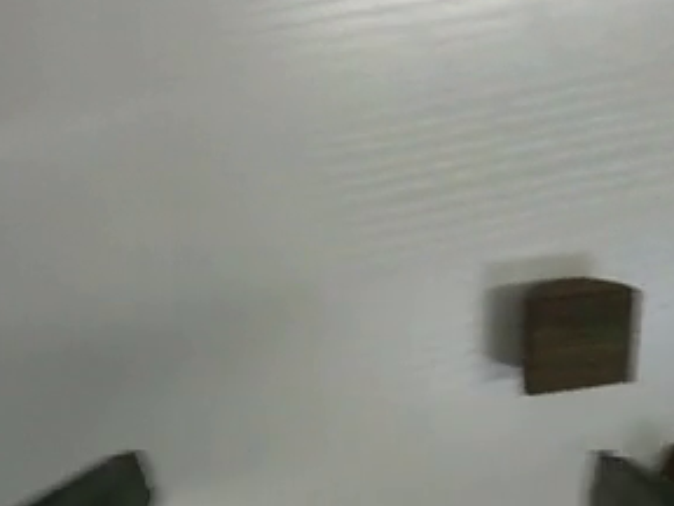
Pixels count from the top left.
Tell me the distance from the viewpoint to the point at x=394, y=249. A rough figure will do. approx. 0.26 metres
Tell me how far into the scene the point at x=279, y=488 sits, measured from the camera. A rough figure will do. approx. 0.27 metres
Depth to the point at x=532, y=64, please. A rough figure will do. approx. 0.25 metres
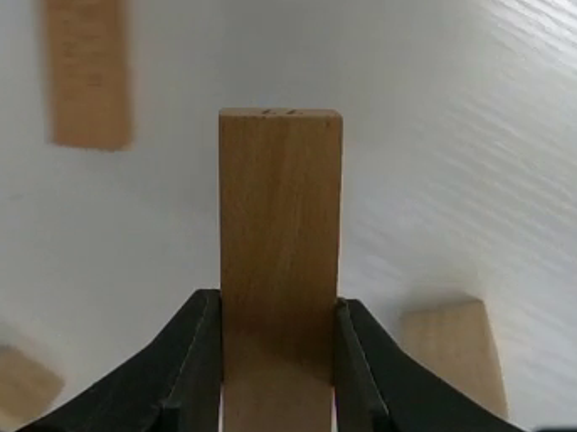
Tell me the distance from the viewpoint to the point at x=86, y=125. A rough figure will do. approx. 0.23 metres
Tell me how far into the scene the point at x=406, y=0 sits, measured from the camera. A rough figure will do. approx. 0.20 metres
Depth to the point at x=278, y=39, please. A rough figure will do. approx. 0.21 metres
